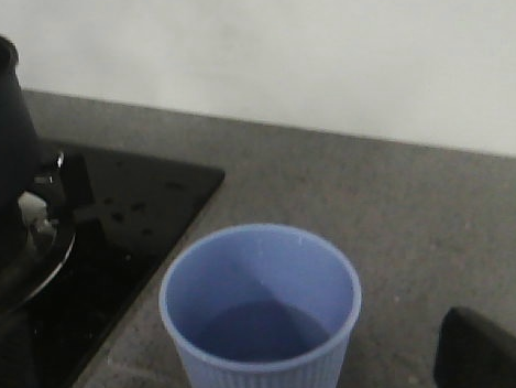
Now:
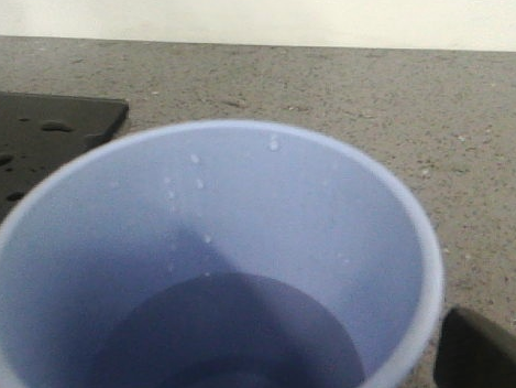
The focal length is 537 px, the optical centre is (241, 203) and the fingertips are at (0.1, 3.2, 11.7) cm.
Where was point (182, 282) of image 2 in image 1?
[248, 301]
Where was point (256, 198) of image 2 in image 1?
[289, 268]
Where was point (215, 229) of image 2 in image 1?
[266, 278]
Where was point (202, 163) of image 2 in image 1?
[261, 250]
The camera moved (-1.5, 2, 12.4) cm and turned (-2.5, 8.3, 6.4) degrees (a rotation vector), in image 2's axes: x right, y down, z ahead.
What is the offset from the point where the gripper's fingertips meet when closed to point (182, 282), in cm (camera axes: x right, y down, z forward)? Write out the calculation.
In image 1: (248, 301)
Lens distortion: small
Corrected for the turn = (248, 301) rotated by (2.5, -8.3, -6.4) degrees = (180, 281)
Parallax in x = 180 - 182 = -2 px, too small to triangulate
Depth by eye ≈ 14.8 cm
Right of the camera = (x - centre x) * depth / focal length = (182 - 241) * 14.8 / 537 = -1.6 cm
Down from the camera = (y - centre y) * depth / focal length = (282 - 203) * 14.8 / 537 = 2.2 cm
From the fingertips = (right, down, depth) - fingertips = (-1.6, 2.2, 14.8) - (0.1, 3.2, 11.7) = (-1.7, -1.0, 3.1) cm
Between the fingers? no
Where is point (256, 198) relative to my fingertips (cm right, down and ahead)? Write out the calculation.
In image 1: (289, 268)
Lens distortion: small
Corrected for the turn = (289, 268) rotated by (2.5, -8.3, -6.4) degrees = (217, 243)
Parallax in y = 243 - 198 = 45 px
Pixels from centre = 243 - 203 = 40 px
Depth = (focal length * move down - pixels from centre * move ahead) / parallax = (537 * 2 - 40 * 12.4) / 45 = (1074 - 496) / 45 = 578 / 45 = 12.8 cm
Right of the camera = (x - centre x) * depth / focal length = (256 - 241) * 12.8 / 537 = 0.4 cm
Down from the camera = (y - centre y) * depth / focal length = (198 - 203) * 12.8 / 537 = -0.1 cm
From the fingertips = (right, down, depth) - fingertips = (0.4, -0.1, 12.8) - (0.1, 3.2, 11.7) = (0.3, -3.3, 1.1) cm
Between the fingers? no
